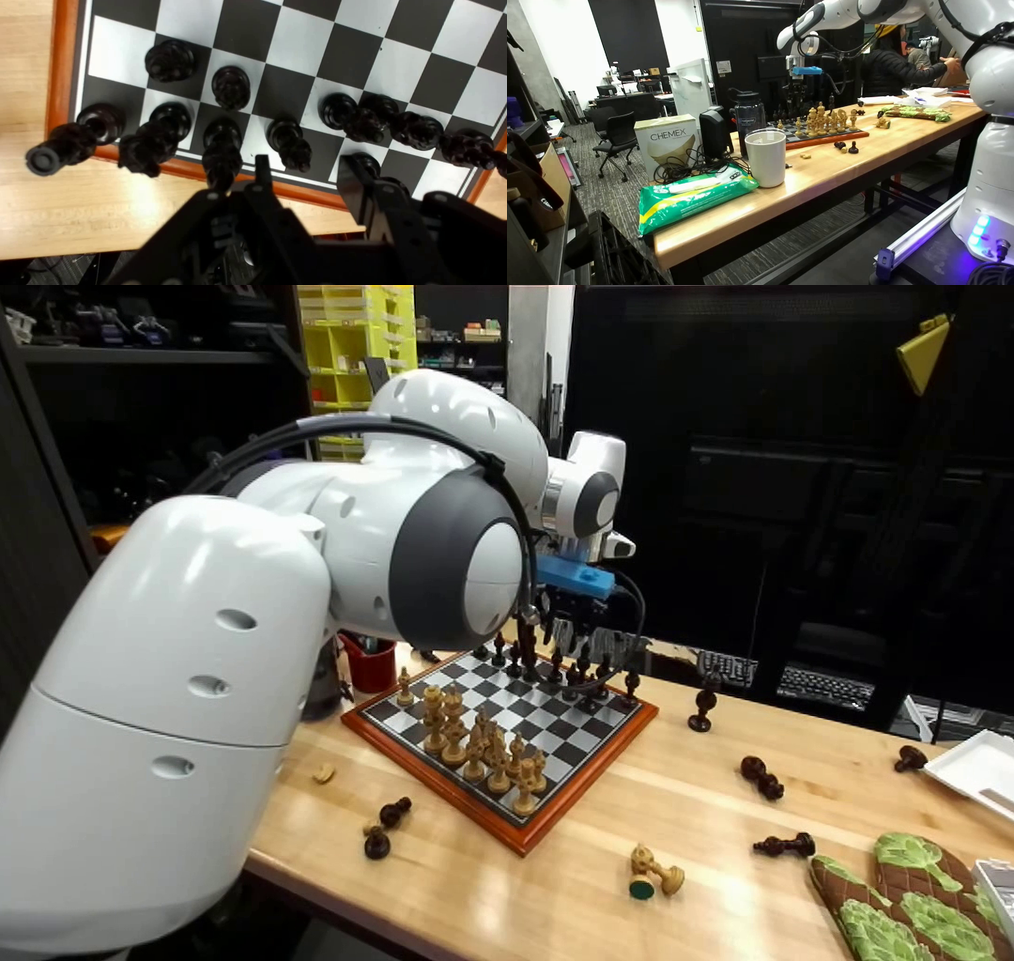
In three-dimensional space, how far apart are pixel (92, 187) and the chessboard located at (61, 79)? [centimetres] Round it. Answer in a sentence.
The Euclidean distance from pixel (92, 187) to the chessboard located at (61, 79) measures 10 centimetres.
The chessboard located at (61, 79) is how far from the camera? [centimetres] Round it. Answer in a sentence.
From where the picture was taken, the chessboard located at (61, 79) is about 21 centimetres away.
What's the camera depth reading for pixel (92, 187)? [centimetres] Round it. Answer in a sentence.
The depth of pixel (92, 187) is 25 centimetres.
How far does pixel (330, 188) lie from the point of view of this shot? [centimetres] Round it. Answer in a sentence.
From the lens, pixel (330, 188) is about 25 centimetres away.
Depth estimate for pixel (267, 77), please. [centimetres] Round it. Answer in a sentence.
Judging by eye, pixel (267, 77) is 21 centimetres from the camera.
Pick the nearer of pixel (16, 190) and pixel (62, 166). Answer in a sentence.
Of the two, pixel (16, 190) and pixel (62, 166), the one nearest the camera is pixel (62, 166).
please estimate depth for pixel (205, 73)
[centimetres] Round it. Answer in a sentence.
The photo places pixel (205, 73) at a depth of 21 centimetres.
